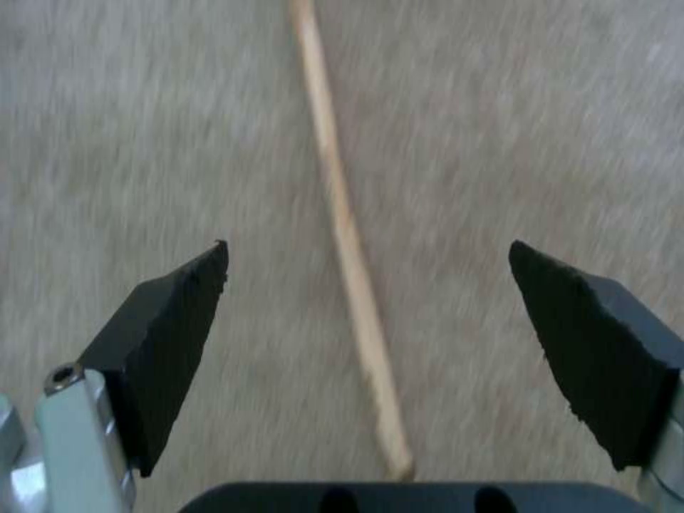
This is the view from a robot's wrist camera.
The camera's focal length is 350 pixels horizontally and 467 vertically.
### From where this photo was taken, how far away is point column 192, row 441, in cm? Answer in JSON.
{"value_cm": 17.8}

### how far behind the stick near column 342, row 220, depth-wise, is point column 19, row 73, in cm? Answer in JSON.
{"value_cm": 2.9}

### Between point column 567, row 457 and point column 617, row 105, which is further from where the shot was taken? Answer in JSON.
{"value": "point column 617, row 105"}

### the depth at point column 484, row 290, in cm? Answer in JSON.
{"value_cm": 19.3}

### Less than 32 cm from the camera: is that where point column 298, row 231 is? Answer in JSON.
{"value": true}

### What is the true 3D distance from point column 484, row 290 to the stick near column 342, row 220, in cm? Answer in JSON.
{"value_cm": 8.6}

### Give me the range from the camera to point column 121, row 231. I need it in cm. Answer in JSON.
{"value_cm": 20.1}

### Point column 192, row 441 is how far from point column 567, row 457, in cm? Answer in JSON.
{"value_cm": 19.5}

